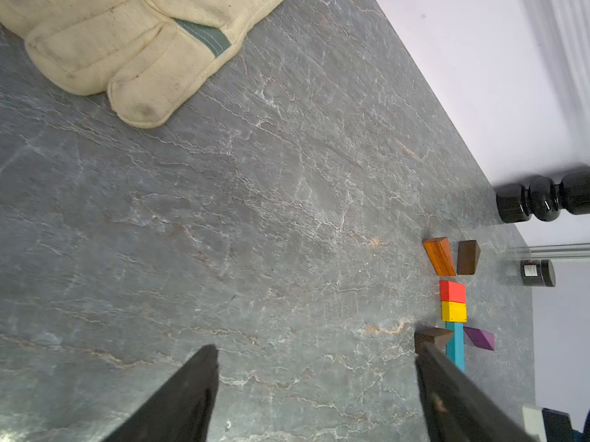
**Question:** How far ahead, along the approach direction, is the orange-brown wedge from the gripper fingers? Use centimeters. A rough figure will do.
**Answer:** about 26 cm

**Question:** Lateral shift needed to align the end effector with the orange-brown wedge? Use centimeters. A rough figure will do.
**Answer:** right: 20 cm

